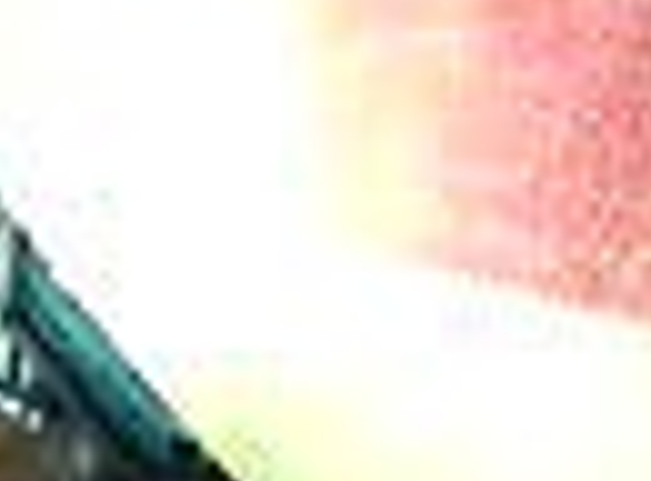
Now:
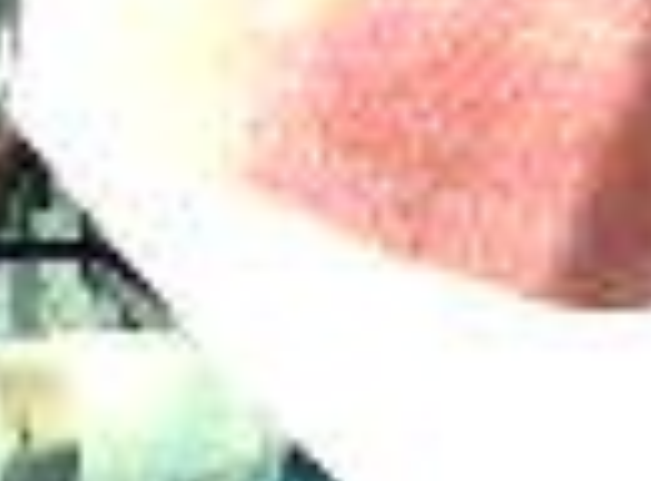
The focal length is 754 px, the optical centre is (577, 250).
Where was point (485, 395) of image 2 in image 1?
[107, 25]
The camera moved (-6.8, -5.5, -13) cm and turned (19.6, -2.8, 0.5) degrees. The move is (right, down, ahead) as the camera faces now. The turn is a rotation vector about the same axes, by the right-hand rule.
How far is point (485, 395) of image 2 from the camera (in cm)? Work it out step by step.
In image 1: (107, 25)
Lens distortion: too large to triangulate
Estimated depth ≈ 30.4 cm
